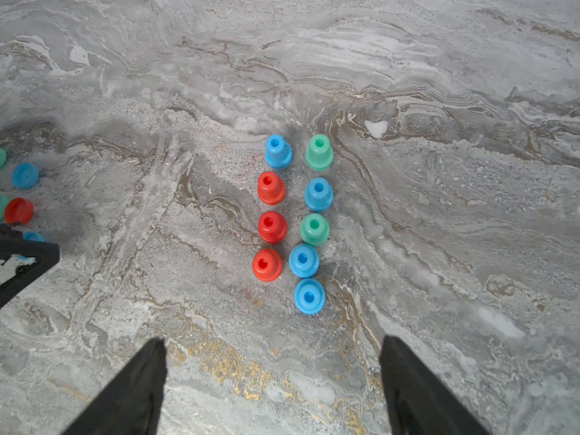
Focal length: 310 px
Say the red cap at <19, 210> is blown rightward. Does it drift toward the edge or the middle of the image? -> The middle.
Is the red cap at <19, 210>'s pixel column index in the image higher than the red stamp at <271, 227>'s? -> No.
